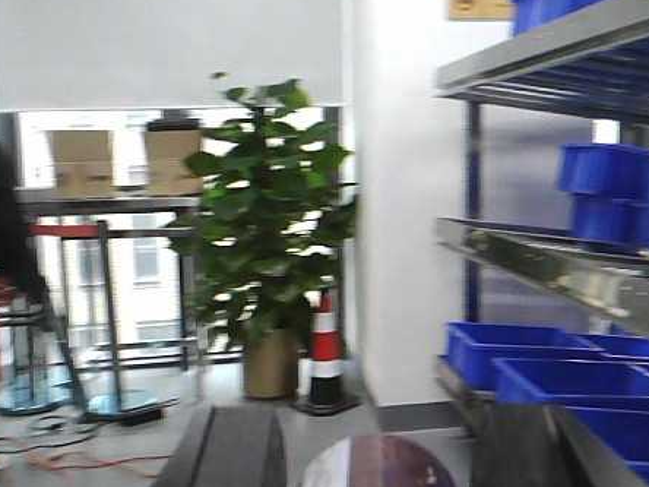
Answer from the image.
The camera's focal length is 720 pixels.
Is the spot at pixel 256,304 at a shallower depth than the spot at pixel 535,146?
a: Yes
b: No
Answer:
b: No
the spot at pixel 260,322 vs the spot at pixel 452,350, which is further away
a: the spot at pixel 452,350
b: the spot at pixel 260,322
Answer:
b: the spot at pixel 260,322
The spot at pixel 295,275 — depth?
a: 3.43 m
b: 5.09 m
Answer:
a: 3.43 m
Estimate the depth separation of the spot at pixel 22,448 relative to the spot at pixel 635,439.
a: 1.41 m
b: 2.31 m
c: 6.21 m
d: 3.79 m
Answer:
a: 1.41 m
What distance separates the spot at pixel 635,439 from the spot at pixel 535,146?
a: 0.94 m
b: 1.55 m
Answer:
b: 1.55 m
